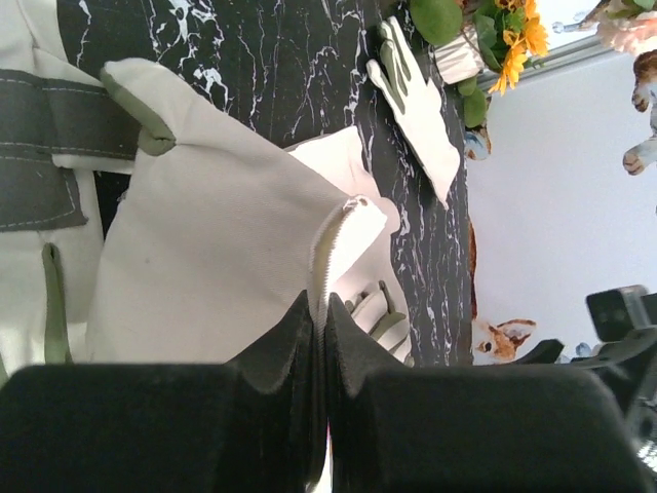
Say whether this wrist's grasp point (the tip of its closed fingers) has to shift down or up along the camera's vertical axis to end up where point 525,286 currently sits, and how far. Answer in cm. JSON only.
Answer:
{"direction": "down", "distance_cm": 4.7}

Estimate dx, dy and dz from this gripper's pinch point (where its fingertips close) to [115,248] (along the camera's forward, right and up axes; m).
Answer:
(0.064, -0.108, 0.020)

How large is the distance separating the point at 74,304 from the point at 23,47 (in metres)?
0.131

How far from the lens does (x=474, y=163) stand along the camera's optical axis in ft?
2.733

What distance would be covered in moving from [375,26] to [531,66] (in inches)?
16.92

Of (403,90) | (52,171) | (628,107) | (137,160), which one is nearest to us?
(52,171)

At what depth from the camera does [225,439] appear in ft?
0.113

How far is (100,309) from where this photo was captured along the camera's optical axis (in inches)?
8.02

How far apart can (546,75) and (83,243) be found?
863mm

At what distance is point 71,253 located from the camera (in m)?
0.209

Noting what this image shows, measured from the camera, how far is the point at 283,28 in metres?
0.371

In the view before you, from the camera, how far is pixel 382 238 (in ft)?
1.506

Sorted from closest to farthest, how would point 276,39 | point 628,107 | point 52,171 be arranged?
1. point 52,171
2. point 276,39
3. point 628,107

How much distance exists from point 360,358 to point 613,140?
2.658 ft

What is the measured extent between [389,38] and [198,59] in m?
0.310

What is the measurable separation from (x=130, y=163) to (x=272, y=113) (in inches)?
5.94

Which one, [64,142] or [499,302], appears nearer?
[64,142]

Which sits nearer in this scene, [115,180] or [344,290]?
[115,180]

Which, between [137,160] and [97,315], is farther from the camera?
[137,160]

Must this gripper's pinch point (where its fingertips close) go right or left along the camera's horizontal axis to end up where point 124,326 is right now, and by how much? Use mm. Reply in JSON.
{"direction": "left", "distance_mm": 100}

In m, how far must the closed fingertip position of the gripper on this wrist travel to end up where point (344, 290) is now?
0.245

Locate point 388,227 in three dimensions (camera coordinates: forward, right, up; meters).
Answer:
(0.473, 0.080, 0.027)

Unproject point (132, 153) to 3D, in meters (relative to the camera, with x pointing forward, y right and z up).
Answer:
(0.233, -0.110, 0.056)

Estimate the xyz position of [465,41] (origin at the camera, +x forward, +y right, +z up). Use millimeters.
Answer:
(648, 235, 339)

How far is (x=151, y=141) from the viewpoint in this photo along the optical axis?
0.724ft

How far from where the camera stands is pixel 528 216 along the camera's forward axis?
0.751 m

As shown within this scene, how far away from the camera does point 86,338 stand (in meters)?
0.205
